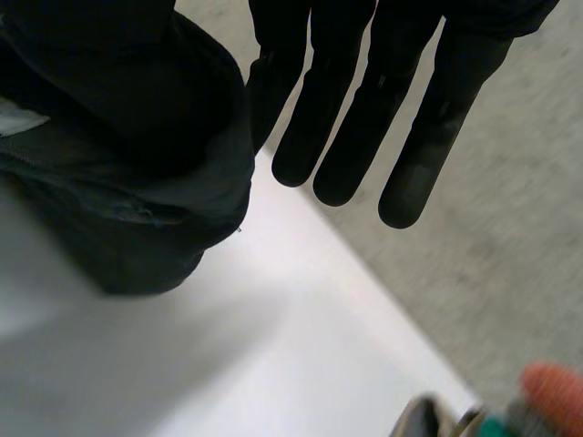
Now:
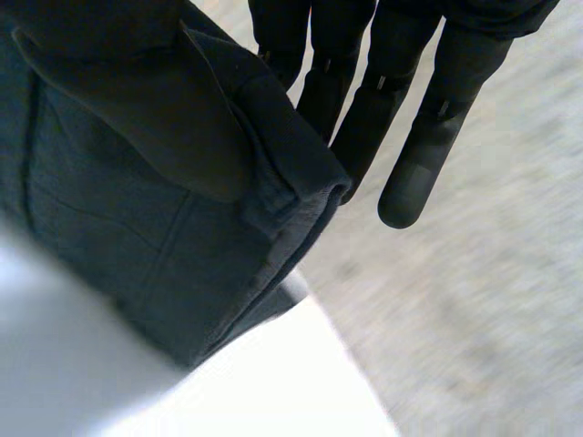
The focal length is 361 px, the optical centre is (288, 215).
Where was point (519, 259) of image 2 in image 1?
[512, 162]
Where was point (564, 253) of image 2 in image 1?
[553, 150]
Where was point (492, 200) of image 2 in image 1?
[484, 111]
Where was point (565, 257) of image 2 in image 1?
[554, 154]
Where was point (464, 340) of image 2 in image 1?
[467, 240]
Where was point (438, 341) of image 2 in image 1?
[445, 244]
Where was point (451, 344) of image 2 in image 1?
[456, 245]
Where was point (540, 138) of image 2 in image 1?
[527, 44]
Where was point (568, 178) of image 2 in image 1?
[555, 79]
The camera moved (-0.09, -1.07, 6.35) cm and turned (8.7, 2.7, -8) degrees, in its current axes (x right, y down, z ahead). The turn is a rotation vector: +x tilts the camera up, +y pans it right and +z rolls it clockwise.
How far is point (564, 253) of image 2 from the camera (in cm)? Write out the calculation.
Same point in image 1: (553, 150)
Lens distortion: small
Corrected for the turn = (553, 150) rotated by (-8.7, -2.7, 8) degrees = (528, 241)
Parallax in x = 528 - 564 = -36 px
Pixels from centre = 528 - 288 = 240 px
Depth = (focal length * move right - pixels from centre * move ahead) / parallax = (361 * (-0.09) - 240 * 6.35) / (-36) = (-32.49 - 1524) / (-36) = -1556.49 / (-36) = 43.2 cm
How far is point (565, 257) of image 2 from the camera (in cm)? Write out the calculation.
Same point in image 1: (554, 154)
Lens distortion: small
Corrected for the turn = (554, 154) rotated by (-8.7, -2.7, 8) degrees = (529, 245)
Parallax in x = 529 - 565 = -36 px
Pixels from centre = 529 - 288 = 241 px
Depth = (focal length * move right - pixels from centre * move ahead) / parallax = (361 * (-0.09) - 241 * 6.35) / (-36) = (-32.49 - 1530.35) / (-36) = -1562.84 / (-36) = 43.4 cm
